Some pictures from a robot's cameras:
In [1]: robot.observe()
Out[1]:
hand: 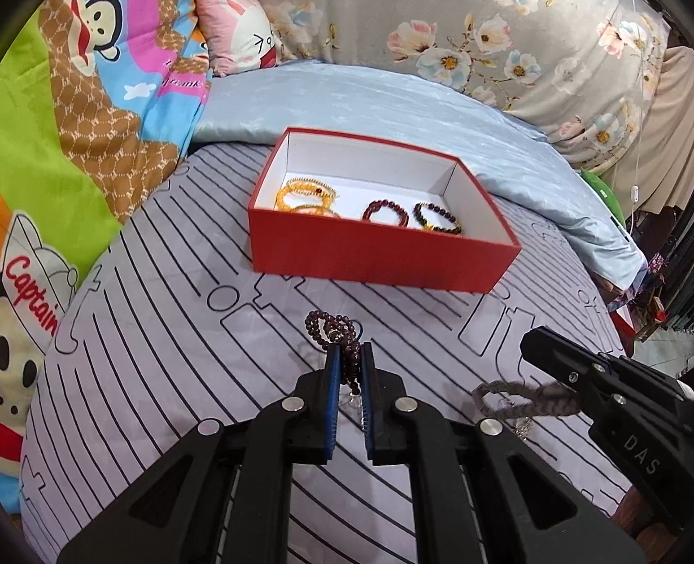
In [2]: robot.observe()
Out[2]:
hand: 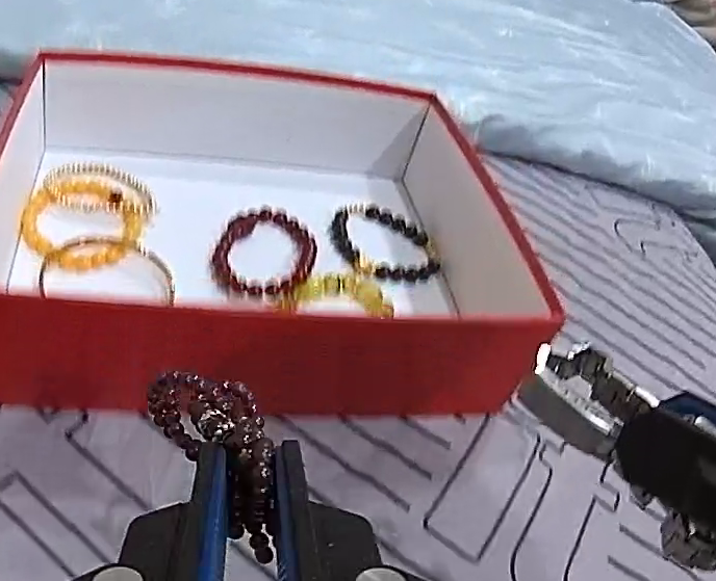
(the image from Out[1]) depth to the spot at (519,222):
37.0 centimetres.
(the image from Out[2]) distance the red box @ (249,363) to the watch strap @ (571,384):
11.5 centimetres.
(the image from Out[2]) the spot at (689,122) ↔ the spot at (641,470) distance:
62.9 centimetres.
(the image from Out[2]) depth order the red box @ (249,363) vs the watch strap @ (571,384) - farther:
The red box.
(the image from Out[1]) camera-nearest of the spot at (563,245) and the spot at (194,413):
The spot at (194,413).
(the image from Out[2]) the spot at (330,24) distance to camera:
48.1 centimetres.
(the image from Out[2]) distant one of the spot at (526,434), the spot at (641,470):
The spot at (526,434).
